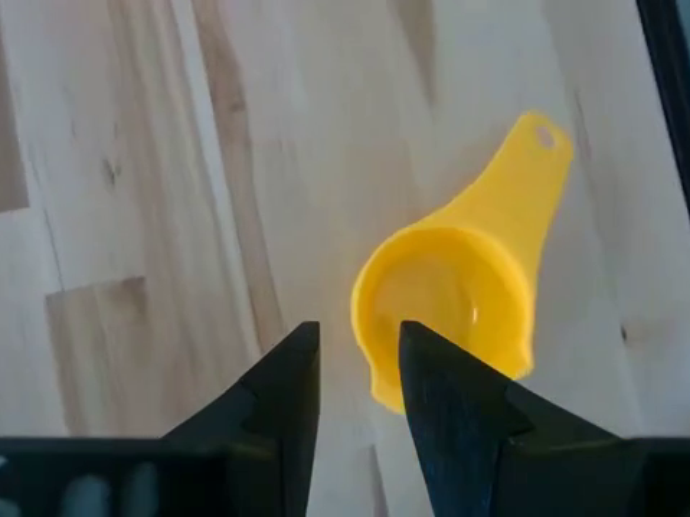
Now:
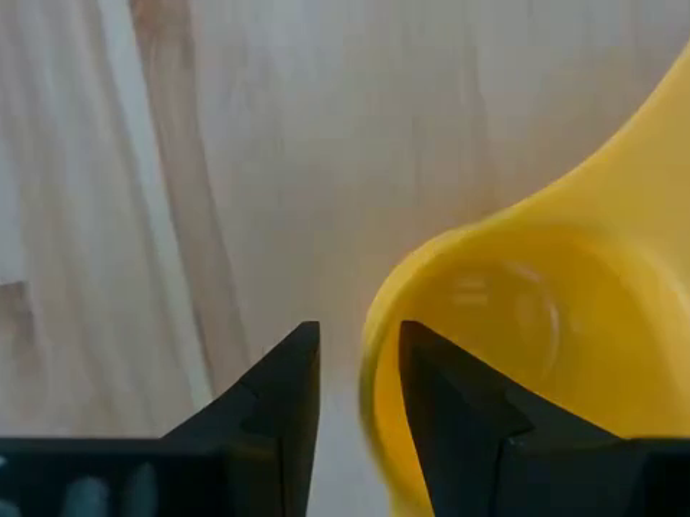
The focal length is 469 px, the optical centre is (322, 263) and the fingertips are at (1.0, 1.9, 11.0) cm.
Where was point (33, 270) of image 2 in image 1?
[149, 268]
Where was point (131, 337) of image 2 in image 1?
[209, 311]
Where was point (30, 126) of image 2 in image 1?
[153, 183]
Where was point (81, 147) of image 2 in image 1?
[182, 196]
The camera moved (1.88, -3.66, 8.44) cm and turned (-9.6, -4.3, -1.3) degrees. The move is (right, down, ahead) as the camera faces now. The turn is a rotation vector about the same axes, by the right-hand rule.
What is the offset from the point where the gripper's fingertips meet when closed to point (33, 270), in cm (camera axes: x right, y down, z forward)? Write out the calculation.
Same point in image 1: (149, 268)
Lens distortion: small
With the camera's turn undone = (149, 268) rotated by (9.6, 4.3, 1.3) degrees = (187, 186)
Shift in x = 187 - 33 = 154 px
Pixels from centre = 187 - 322 = -135 px
Depth = (focal length × move right - pixels from centre × move ahead) / shift = (469 × 1.88 - (-135) × 8.44) / 154 = (881.72 - (-1139.4)) / 154 = 2021.12 / 154 = 13.1 cm
Right of the camera = (x - centre x) × depth / focal length = (33 - 322) × 13.1 / 469 = -8.1 cm
Down from the camera = (y - centre y) × depth / focal length = (270 - 263) × 13.1 / 469 = 0.2 cm
From the fingertips = (right, down, depth) - fingertips = (-8.1, 0.2, 13.1) - (1.0, 1.9, 11.0) = (-9.1, -1.7, 2.1) cm
Between the fingers? no
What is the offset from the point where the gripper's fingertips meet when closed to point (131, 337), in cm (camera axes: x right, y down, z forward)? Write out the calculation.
Same point in image 1: (209, 311)
Lens distortion: small
With the camera's turn undone = (209, 311) rotated by (9.6, 4.3, 1.3) degrees = (246, 230)
Shift in x = 246 - 131 = 115 px
Pixels from centre = 246 - 322 = -76 px
Depth = (focal length × move right - pixels from centre × move ahead) / shift = (469 × 1.88 - (-76) × 8.44) / 115 = (881.72 - (-641.44)) / 115 = 1523.16 / 115 = 13.2 cm
Right of the camera = (x - centre x) × depth / focal length = (131 - 322) × 13.2 / 469 = -5.4 cm
Down from the camera = (y - centre y) × depth / focal length = (337 - 263) × 13.2 / 469 = 2.1 cm
From the fingertips = (right, down, depth) - fingertips = (-5.4, 2.1, 13.2) - (1.0, 1.9, 11.0) = (-6.4, 0.2, 2.2) cm
Between the fingers? no
